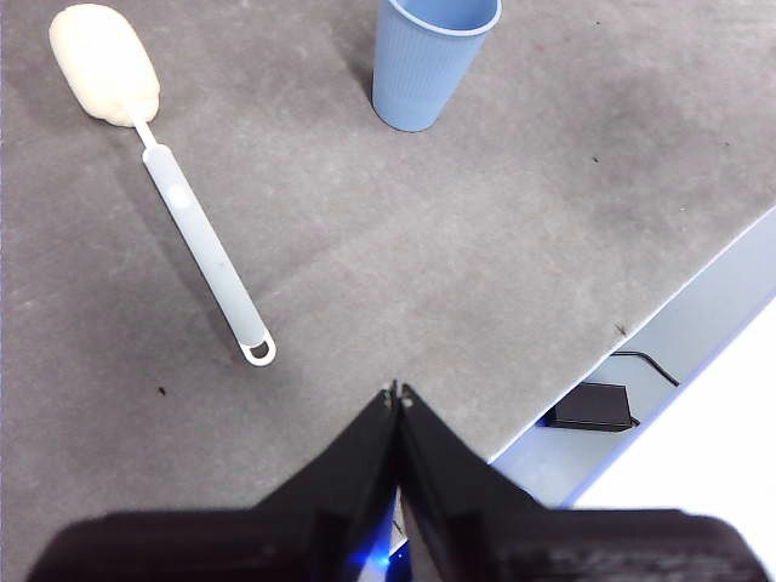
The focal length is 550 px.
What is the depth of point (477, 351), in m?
0.383
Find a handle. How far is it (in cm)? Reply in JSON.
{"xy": [246, 324], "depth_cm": 34.1}
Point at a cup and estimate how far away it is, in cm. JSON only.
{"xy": [429, 39], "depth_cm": 35.6}
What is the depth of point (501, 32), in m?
0.539
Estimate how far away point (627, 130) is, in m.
0.517
